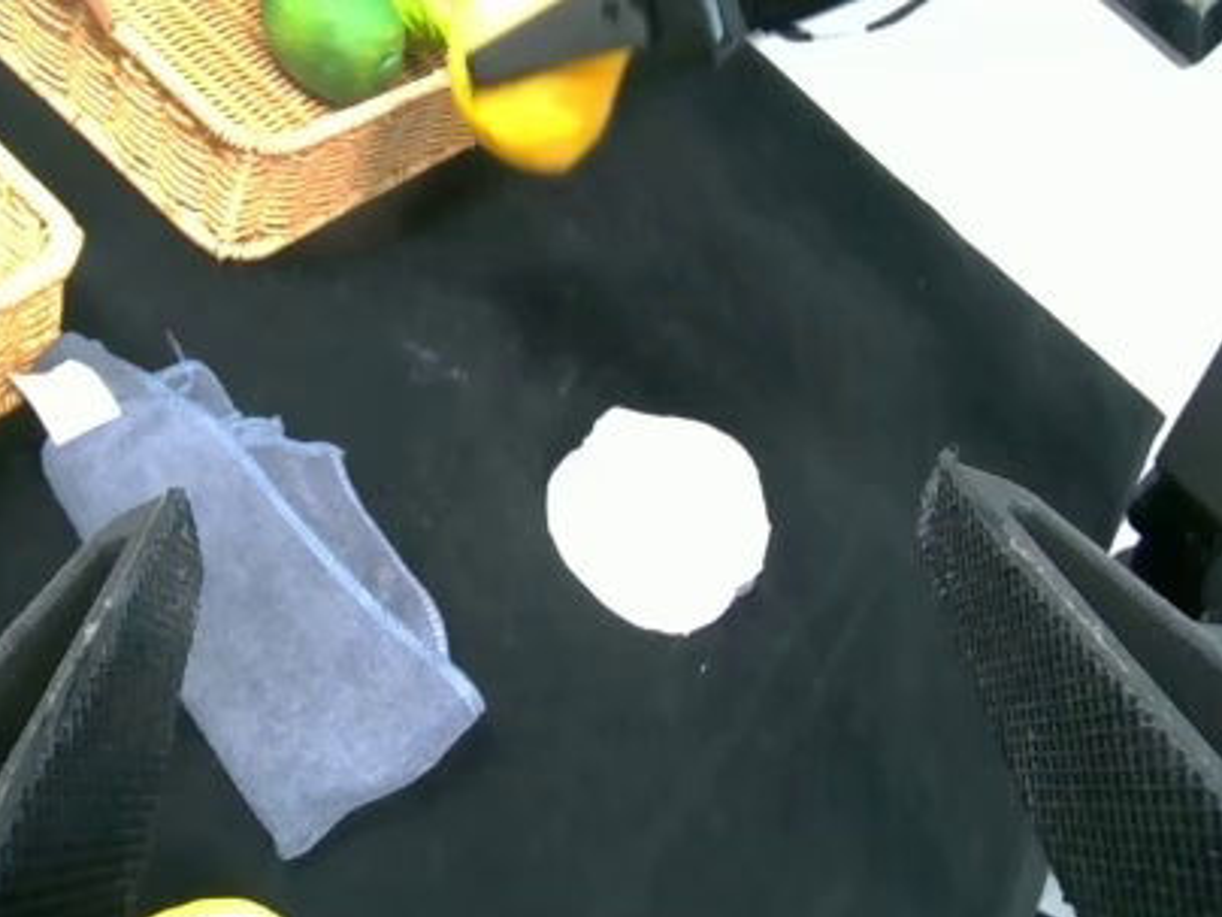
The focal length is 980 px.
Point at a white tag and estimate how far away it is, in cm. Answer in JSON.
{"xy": [74, 400], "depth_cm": 35.4}
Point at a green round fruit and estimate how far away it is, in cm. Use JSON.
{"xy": [337, 46], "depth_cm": 48.6}
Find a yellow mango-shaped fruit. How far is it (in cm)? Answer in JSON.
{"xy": [539, 110], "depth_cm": 35.7}
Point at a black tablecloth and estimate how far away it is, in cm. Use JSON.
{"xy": [745, 334], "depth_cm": 58.2}
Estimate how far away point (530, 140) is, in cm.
36.8
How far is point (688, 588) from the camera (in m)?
0.443
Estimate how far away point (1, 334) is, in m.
0.334
